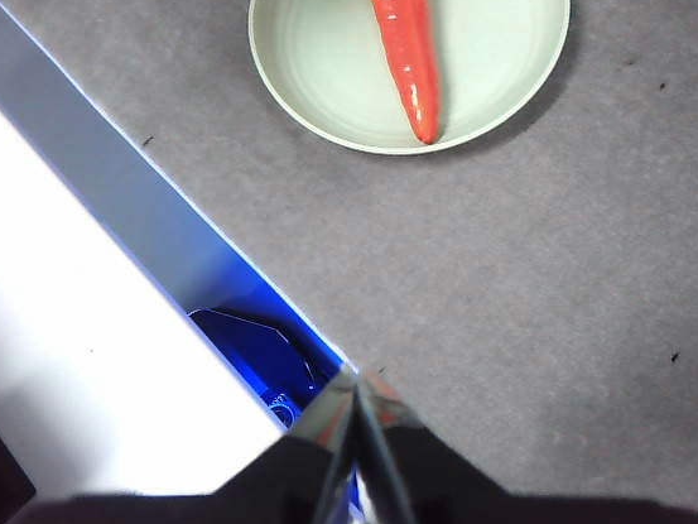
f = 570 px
Prompt: How far away from the viewer does the surface at (316,491) sit? [cm]
Response: 7.9 cm

Prompt: I'm trying to tell which is farther from the camera, the surface at (101,57) or the surface at (538,47).
Response: The surface at (101,57)

Prompt: What's the camera depth reading for the surface at (254,104)? [cm]
Response: 38.1 cm

Prompt: Range to the surface at (436,205)? [cm]
Response: 34.7 cm

Prompt: How far away from the viewer does the surface at (683,451) sit? [cm]
Response: 29.3 cm

Prompt: Tell me how far into the scene the surface at (655,461) sits, measured from the camera. [cm]
Response: 29.4 cm

Prompt: Give me the direct distance from the surface at (316,491) to the surface at (254,104). [cm]
Response: 33.6 cm

